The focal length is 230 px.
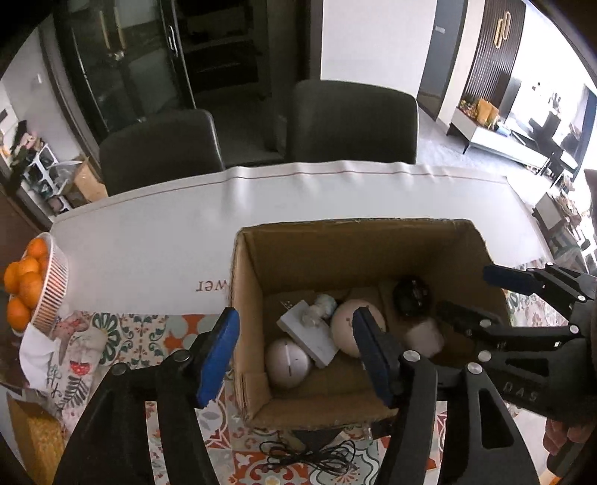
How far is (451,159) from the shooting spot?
5.663 feet

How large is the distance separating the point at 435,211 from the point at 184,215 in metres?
0.489

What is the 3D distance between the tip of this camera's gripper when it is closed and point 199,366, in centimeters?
6.8

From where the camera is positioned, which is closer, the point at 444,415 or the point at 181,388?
the point at 181,388

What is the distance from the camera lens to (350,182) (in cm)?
42.7

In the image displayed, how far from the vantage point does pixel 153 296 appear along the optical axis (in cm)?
31.1

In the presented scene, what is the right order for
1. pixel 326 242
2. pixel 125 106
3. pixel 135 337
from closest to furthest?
1. pixel 326 242
2. pixel 135 337
3. pixel 125 106

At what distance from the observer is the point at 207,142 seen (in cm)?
43.6

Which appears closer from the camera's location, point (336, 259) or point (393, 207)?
point (336, 259)

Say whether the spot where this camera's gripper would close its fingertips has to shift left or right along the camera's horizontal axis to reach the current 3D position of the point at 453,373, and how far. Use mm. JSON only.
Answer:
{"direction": "right", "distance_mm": 62}

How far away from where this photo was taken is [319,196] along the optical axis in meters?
0.409

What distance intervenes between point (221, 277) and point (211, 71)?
309.1 cm

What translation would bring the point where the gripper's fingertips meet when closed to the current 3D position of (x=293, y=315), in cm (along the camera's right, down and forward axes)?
(-0.2, 3.5, 12.4)

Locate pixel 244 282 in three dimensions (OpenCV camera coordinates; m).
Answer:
(-0.042, 0.024, 0.182)

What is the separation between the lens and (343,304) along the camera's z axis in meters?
0.273

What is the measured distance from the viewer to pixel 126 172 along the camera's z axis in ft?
1.471

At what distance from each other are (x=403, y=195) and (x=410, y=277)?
202 mm

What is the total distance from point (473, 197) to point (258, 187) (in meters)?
0.502

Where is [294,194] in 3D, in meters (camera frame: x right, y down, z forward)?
(-0.002, -0.107, 0.410)

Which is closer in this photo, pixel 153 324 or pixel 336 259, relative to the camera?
pixel 336 259

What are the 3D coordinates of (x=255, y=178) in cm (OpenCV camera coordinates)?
(-8.1, -14.9, 43.3)

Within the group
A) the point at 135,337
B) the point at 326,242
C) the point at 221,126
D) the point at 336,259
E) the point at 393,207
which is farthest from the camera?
the point at 221,126

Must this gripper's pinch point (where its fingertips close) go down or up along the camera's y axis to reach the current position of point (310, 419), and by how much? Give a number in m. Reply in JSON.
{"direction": "down", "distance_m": 0.069}

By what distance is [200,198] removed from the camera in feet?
1.349

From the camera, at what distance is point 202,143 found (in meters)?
0.438

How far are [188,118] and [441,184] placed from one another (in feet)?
1.938

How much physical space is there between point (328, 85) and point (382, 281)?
514 mm
